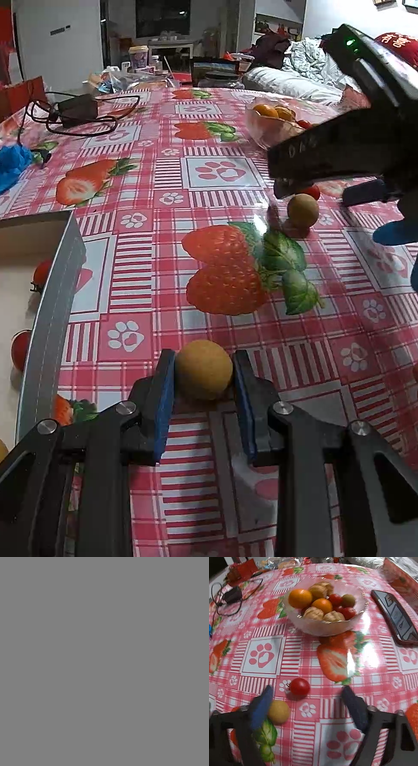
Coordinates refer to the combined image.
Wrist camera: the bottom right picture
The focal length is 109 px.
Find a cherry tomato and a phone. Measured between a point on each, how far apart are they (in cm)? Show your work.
Cherry tomato: at (299, 686), depth ≈ 11.2 cm
Phone: at (396, 617), depth ≈ 14.7 cm
Difference in the image plane ≈ 20.9 cm
Depth difference = 14.7 − 11.2 = 3.5 cm
Distance = √(difference in the image plane² + depth difference²) = √(20.9² + 3.5²) = 21.2 cm
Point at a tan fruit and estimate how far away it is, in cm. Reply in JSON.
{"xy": [279, 711], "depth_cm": 10.2}
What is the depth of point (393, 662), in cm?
12.3
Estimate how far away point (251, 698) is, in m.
0.129
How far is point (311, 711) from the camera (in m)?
0.114
